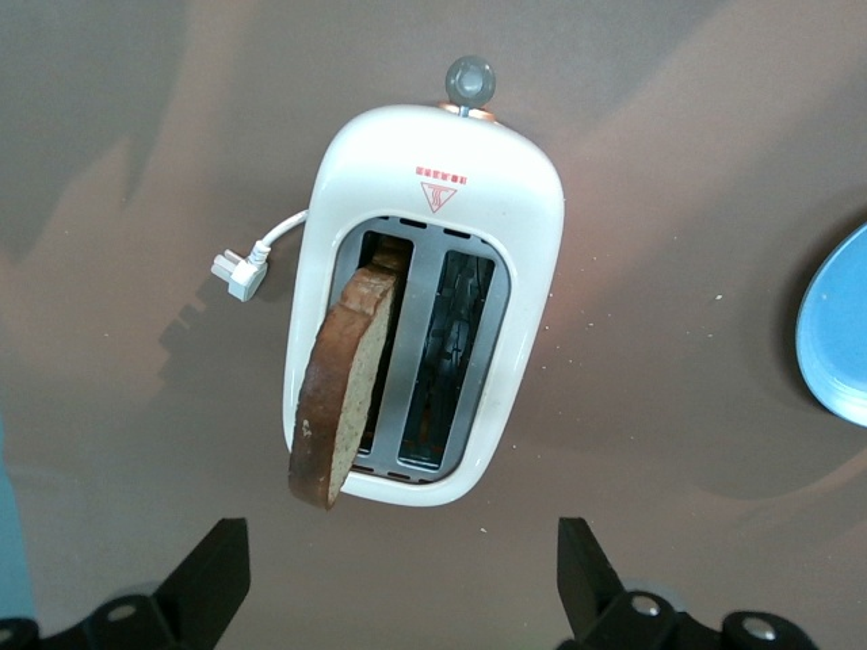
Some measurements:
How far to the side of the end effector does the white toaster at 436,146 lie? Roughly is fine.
Right: 10 mm
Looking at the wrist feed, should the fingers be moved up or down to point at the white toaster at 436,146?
Up
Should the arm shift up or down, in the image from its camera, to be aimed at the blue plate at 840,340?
Up
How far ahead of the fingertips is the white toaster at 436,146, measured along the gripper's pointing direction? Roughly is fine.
~87 mm
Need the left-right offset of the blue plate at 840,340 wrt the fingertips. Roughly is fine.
Right: 339 mm
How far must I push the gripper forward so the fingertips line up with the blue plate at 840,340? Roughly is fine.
~265 mm
